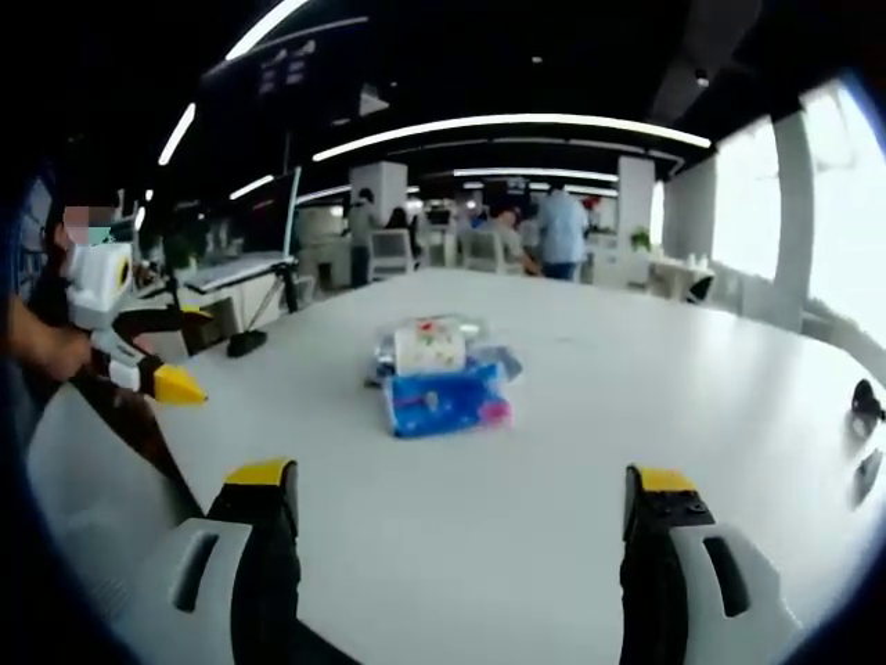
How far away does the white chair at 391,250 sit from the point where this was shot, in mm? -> 2805 millimetres
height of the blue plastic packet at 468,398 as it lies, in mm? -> 41 millimetres
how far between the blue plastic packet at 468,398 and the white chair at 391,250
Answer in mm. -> 2730 millimetres
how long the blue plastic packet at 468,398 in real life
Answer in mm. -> 128 millimetres
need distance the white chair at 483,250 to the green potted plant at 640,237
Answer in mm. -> 2062 millimetres
